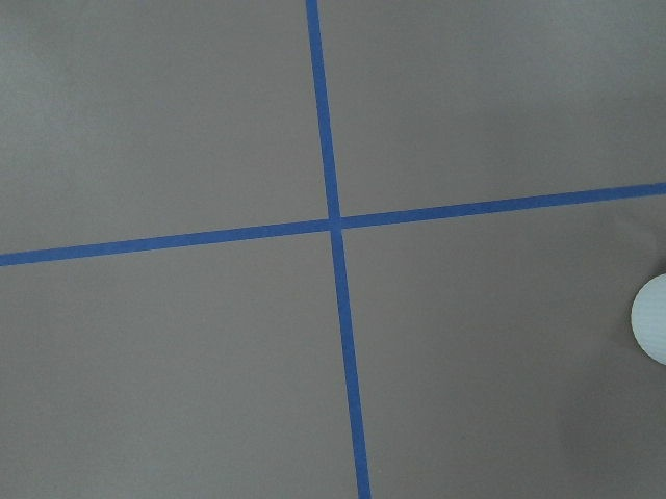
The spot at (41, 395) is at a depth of 0.39 m.
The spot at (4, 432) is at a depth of 0.39 m.
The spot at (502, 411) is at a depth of 0.39 m.
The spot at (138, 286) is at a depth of 0.40 m.
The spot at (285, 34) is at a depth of 0.42 m.
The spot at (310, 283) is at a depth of 0.40 m.
